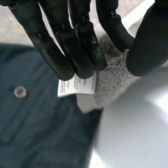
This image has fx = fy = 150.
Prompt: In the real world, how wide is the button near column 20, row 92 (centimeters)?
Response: That'd be about 1.6cm.

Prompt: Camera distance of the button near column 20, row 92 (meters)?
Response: 0.202m, roughly.

